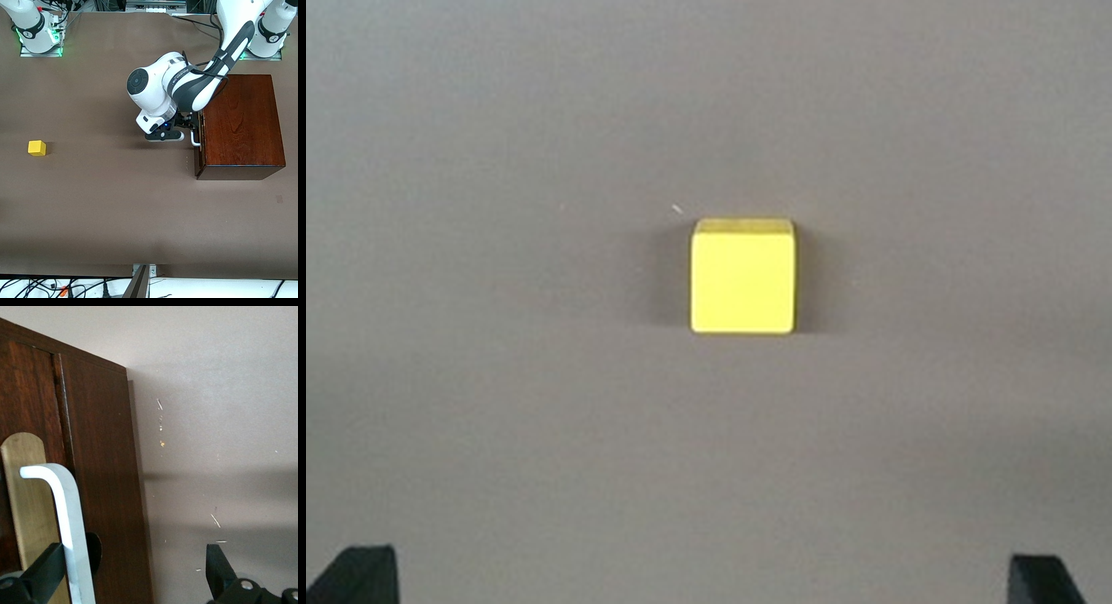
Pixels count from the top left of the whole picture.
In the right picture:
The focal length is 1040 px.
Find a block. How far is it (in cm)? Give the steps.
Position in the image: (746, 276)
Edges: (744, 220), (744, 335)
Apparent size = 335 - 220 = 115 px
Real size ≈ 5.7 cm
Distance = focal length × real size / apparent size = 1040 × 5.7 / 115 = 51.5 cm
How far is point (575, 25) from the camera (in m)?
0.54
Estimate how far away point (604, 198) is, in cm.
55.1
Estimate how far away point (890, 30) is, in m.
0.54
